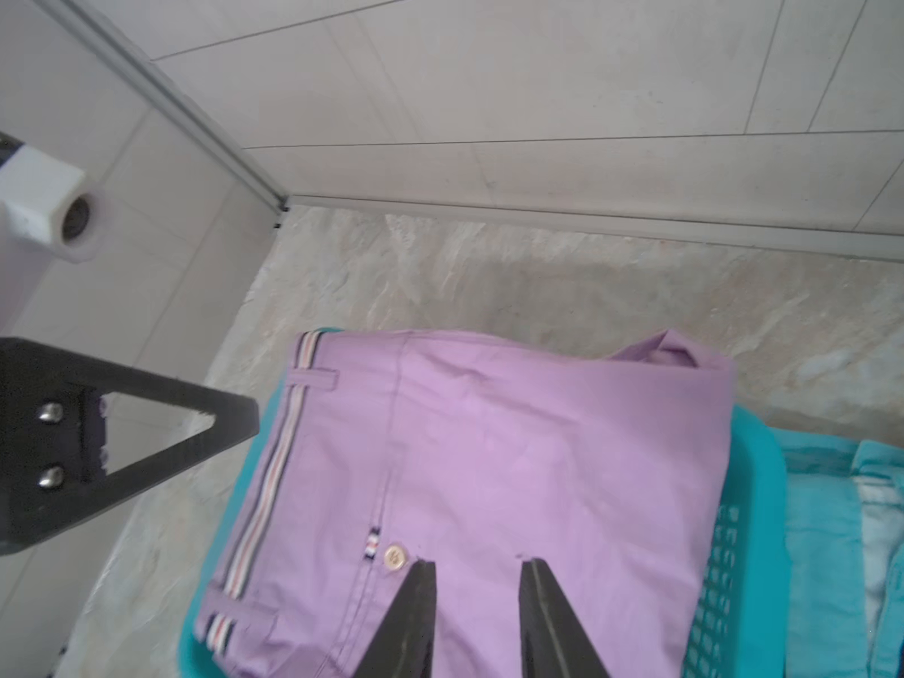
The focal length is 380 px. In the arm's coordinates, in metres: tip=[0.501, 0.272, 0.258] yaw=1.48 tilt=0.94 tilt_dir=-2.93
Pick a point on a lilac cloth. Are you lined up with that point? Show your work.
Lilac cloth: pixel (509, 457)
Where the gripper would land, going straight down: (575, 546)
Offset right in the picture: about -0.035 m
Offset up in the picture: about 0.045 m
Picture right, in the arm's axes = (cos(yaw), sin(yaw)) = (cos(1.48), sin(1.48)) = (0.091, 0.996)
Picture up, in the arm's axes = (-sin(yaw), cos(yaw)) = (-0.996, 0.091)
Move = offset right * picture right + offset up * picture up = -0.035 * (0.091, 0.996) + 0.045 * (-0.996, 0.091) = (-0.048, -0.031) m
Target = tip + move = (0.501, 0.272) + (-0.048, -0.031) = (0.453, 0.241) m
Distance to move = sqrt((-0.048)^2 + (-0.031)^2) = 0.057 m
Lined up (within 0.02 m)? 0.057 >= 0.02, so no
